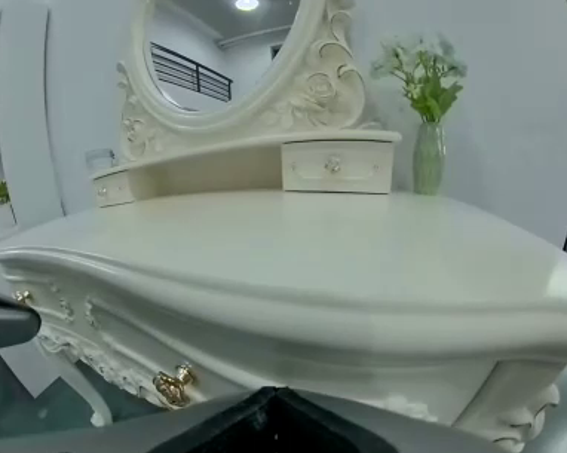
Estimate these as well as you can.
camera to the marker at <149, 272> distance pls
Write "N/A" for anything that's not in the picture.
N/A

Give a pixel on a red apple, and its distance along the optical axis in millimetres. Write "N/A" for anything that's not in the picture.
N/A

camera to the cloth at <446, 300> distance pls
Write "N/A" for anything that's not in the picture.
N/A

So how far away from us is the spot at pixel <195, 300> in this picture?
About 84 mm

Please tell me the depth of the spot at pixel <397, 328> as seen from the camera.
About 62 mm

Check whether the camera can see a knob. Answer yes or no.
Yes

